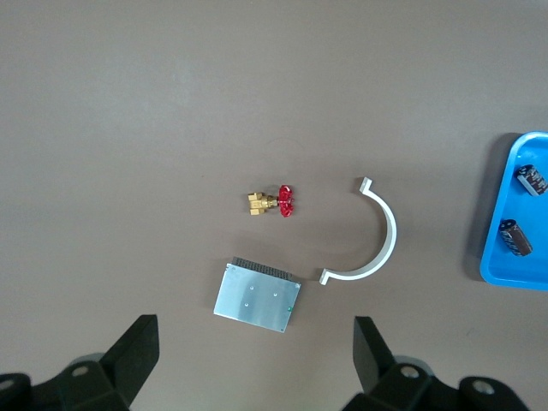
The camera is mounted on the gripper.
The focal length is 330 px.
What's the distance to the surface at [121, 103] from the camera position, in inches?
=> 21.2 inches
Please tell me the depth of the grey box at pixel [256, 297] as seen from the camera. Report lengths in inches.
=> 22.4 inches
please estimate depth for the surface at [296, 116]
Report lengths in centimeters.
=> 54.4 centimeters
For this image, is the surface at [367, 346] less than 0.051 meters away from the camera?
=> no
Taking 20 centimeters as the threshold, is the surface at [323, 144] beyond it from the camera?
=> yes
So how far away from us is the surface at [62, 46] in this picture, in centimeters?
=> 52.1 centimeters
